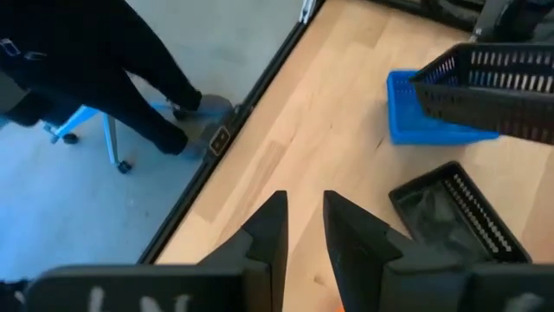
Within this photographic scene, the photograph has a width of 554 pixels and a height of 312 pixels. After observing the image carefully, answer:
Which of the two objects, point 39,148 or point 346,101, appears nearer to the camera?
point 346,101

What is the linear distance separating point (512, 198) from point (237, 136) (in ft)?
1.528

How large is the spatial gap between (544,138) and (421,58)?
340 mm

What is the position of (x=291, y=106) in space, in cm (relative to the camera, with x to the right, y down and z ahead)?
(3.1, -9.5, 53.4)

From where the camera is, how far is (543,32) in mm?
496

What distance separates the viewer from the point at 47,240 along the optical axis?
1.245 m

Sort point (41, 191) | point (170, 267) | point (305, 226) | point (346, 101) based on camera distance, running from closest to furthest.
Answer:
point (170, 267)
point (305, 226)
point (346, 101)
point (41, 191)

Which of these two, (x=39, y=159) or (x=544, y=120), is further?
(x=39, y=159)

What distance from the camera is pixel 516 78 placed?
298mm

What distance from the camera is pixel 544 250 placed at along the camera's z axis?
41.0 cm

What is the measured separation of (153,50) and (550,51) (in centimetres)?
97.8

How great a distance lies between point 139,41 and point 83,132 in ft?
2.622

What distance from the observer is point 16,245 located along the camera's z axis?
49.37 inches

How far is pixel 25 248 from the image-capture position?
124.4cm

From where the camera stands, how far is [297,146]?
506 millimetres

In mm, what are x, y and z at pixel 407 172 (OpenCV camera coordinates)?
(223, 27, 469)

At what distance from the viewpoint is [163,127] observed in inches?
43.89

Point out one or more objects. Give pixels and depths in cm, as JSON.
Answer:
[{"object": "black basket", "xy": [485, 82], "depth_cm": 32.2}]
